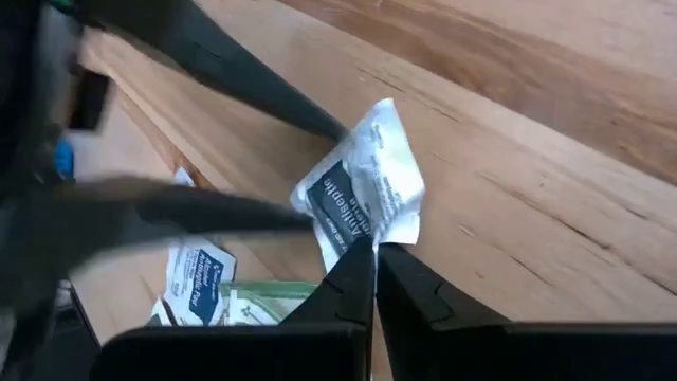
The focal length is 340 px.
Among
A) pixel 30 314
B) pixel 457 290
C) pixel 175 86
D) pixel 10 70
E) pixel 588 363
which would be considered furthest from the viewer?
pixel 175 86

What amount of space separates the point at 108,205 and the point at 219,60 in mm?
52

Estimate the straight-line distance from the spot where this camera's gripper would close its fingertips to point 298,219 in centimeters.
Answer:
3.2

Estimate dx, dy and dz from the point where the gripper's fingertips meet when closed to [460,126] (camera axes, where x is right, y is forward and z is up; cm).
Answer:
(2.8, 0.3, 4.0)

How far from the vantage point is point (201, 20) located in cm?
9.8

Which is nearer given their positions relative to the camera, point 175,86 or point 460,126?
point 460,126

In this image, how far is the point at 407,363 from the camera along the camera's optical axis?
0.229 ft

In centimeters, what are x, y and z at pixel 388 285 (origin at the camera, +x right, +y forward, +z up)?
(1.1, 8.2, -2.3)

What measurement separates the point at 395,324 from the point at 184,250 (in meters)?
0.16

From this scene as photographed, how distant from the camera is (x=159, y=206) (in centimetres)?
10.2

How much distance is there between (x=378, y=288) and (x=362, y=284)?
0.069ft

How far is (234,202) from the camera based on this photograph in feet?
0.38

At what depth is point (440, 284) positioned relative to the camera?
2.84 inches

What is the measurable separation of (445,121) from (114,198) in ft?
0.34

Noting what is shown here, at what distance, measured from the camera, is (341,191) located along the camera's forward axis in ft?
0.41

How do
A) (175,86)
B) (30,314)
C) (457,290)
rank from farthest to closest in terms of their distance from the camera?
1. (175,86)
2. (30,314)
3. (457,290)

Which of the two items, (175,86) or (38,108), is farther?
(175,86)

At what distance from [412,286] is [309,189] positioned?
0.241ft

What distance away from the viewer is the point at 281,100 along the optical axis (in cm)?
11.0

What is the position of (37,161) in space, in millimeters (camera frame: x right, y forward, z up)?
(-92, 102, 9)

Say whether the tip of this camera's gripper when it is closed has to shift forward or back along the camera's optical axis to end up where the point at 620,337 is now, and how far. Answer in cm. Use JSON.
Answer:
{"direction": "back", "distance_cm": 7.5}

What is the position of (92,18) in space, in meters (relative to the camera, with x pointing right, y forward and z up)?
(-0.063, 0.085, 0.043)

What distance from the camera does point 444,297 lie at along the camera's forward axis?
0.07 m

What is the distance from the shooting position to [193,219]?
0.350 feet

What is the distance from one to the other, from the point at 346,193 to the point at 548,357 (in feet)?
0.30

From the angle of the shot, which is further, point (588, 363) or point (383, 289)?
point (383, 289)

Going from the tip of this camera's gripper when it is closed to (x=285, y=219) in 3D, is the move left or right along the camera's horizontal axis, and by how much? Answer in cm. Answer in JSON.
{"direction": "left", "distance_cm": 3.1}
